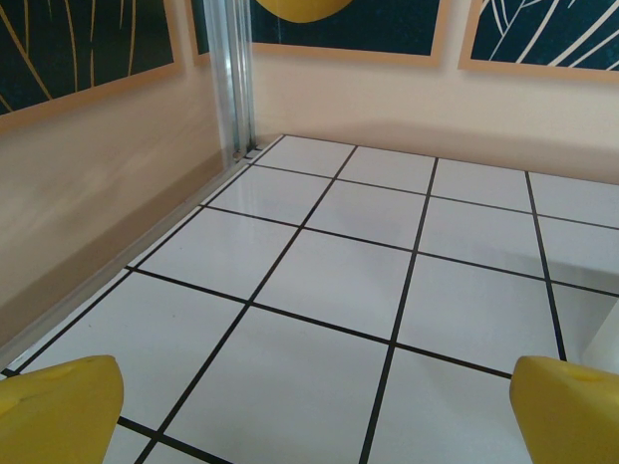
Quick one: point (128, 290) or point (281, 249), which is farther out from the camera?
Point (281, 249)
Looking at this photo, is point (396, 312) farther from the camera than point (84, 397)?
Yep
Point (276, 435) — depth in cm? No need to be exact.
20 centimetres
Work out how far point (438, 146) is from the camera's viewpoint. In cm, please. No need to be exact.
48 centimetres
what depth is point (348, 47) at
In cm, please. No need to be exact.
45 centimetres
